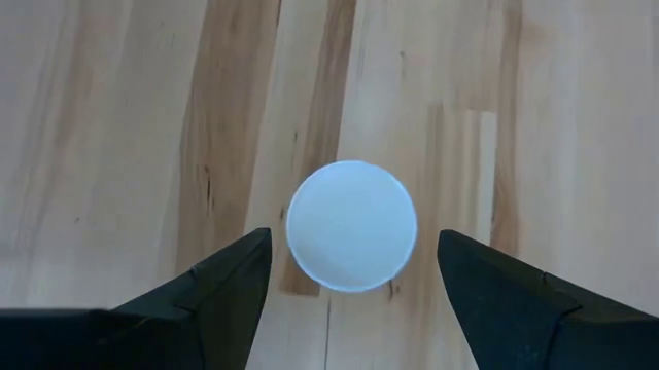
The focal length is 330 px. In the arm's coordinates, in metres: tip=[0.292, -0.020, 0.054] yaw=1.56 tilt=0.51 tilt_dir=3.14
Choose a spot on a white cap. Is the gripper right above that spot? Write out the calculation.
White cap: pixel (351, 220)
Going straight down, the gripper lands at: (361, 245)
Offset right in the picture ~ -0.003 m
Offset up in the picture ~ 0.009 m
Picture right, in the arm's axes = (cos(yaw), sin(yaw)) = (cos(1.56), sin(1.56)) = (0.011, 1.000)
Picture up, in the arm's axes = (-sin(yaw), cos(yaw)) = (-1.000, 0.011)
Move = offset right * picture right + offset up * picture up = -0.003 * (0.011, 1.000) + 0.009 * (-1.000, 0.011) = (-0.009, -0.003) m
New position = tip + move = (0.292, -0.020) + (-0.009, -0.003) = (0.283, -0.023) m
Length of the move = sqrt((-0.009)**2 + (-0.003)**2) = 0.009 m
Lined up (within 0.02 m)? 0.009 < 0.02, so yes
